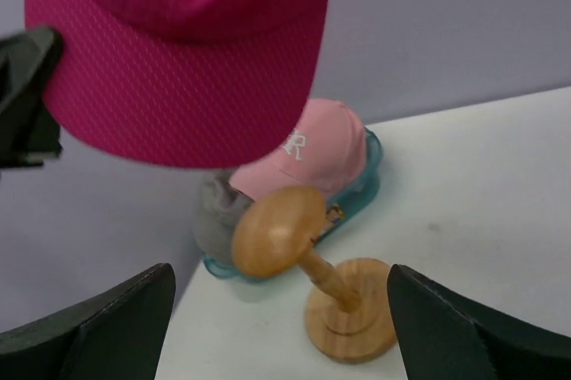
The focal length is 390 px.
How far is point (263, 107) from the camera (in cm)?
23.1
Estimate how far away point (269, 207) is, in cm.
42.7
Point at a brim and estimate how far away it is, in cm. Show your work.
Position in the image: (142, 97)
Opposite edges: (57, 69), (310, 86)
Apparent size = sqrt((310 - 57)^2 + (86 - 69)^2) = 254 px
Physical size ≈ 14.7 cm
Distance from the camera = focal length * physical size / apparent size = 390 * 14.7 / 254 = 22.6 cm
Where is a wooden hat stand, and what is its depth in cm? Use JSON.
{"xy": [348, 316], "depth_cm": 53.5}
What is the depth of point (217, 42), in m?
0.206
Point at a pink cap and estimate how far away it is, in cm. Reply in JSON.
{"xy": [324, 154], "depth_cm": 62.5}
